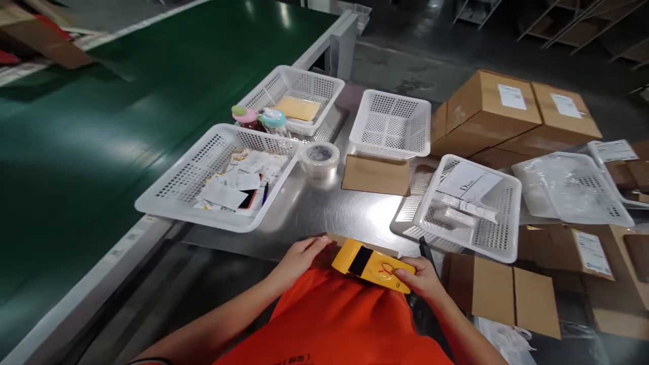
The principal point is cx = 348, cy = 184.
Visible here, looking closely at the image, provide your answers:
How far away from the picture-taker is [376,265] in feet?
0.898

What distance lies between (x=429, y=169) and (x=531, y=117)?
349 millimetres

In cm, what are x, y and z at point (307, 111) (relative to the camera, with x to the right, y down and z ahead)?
(-20.6, -48.6, 81.1)

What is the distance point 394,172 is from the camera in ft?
2.171

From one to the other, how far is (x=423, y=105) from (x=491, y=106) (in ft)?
1.051

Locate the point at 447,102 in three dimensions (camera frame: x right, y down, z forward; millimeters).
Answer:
(403, -438, 653)

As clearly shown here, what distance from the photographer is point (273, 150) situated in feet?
2.022

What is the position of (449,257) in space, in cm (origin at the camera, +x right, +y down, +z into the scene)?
(34.3, 33.5, 54.8)

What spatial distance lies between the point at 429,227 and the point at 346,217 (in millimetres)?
308

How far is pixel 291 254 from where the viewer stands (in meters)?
0.273

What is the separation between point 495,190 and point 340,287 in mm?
712

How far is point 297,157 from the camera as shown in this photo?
1.709ft

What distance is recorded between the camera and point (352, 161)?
65.9cm

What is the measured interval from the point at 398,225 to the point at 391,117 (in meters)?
0.653

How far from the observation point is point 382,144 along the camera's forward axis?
0.722 m

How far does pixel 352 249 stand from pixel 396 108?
817 mm

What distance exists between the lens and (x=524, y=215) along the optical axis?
0.690 metres

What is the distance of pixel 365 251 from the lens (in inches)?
11.80
